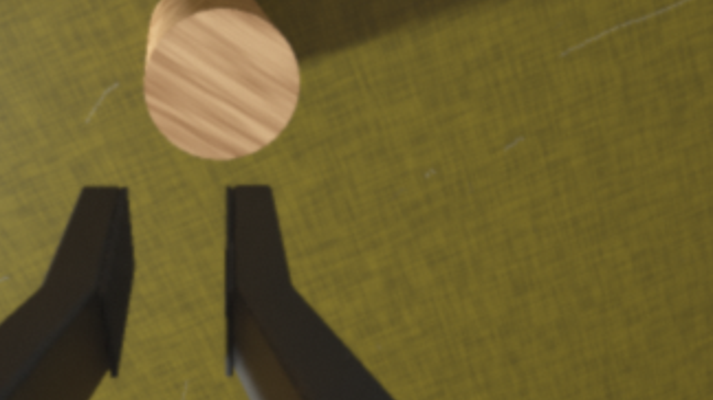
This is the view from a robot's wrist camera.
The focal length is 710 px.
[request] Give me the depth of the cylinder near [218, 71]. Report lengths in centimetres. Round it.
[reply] 16
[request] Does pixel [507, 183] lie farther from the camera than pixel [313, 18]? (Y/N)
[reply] Y
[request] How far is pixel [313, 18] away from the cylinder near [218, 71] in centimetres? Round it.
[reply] 7
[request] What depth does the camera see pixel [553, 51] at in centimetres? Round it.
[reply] 25
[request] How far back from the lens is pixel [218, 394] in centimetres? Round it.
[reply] 28
